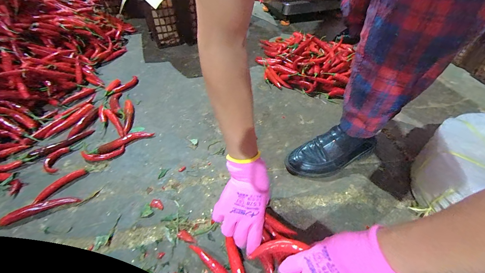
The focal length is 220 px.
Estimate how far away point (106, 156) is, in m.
0.53
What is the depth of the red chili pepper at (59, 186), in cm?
48.6
